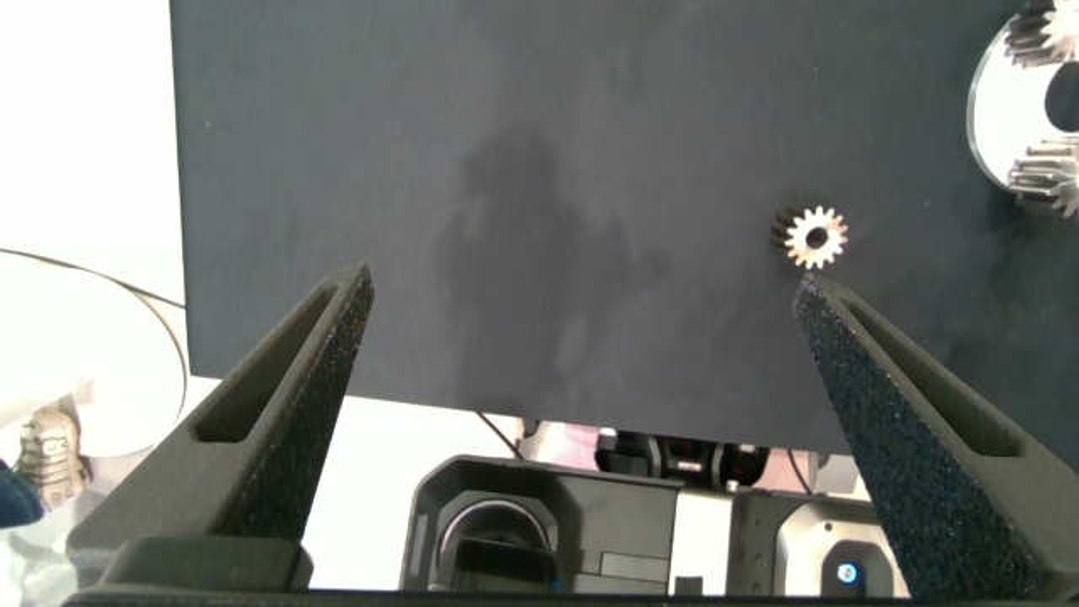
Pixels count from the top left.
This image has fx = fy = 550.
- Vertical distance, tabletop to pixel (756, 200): 0 mm.
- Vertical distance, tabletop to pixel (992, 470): 320 mm.
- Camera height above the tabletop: 383 mm.
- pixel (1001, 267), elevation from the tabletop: 0 mm.
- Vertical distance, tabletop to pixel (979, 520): 324 mm.
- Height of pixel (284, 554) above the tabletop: 331 mm.
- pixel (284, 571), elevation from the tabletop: 333 mm.
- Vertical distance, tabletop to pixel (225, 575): 334 mm.
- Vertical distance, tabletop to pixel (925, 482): 313 mm.
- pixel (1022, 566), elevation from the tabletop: 331 mm.
